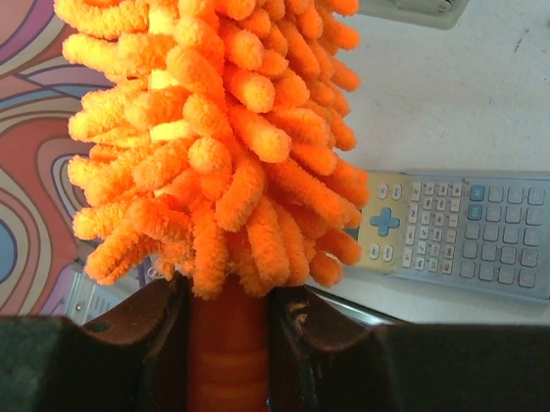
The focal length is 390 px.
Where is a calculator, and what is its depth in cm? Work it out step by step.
Location: (470, 231)
Edge pixels: (450, 285), (457, 173)
Apparent size = √((457 - 450)² + (285 - 173)²) = 112 px
True size ≈ 7.8 cm
Distance from the camera = focal length × true size / apparent size = 390 × 7.8 / 112 = 27.2 cm
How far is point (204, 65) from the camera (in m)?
0.087
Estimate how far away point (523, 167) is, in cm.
26.2
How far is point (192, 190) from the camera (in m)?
0.095
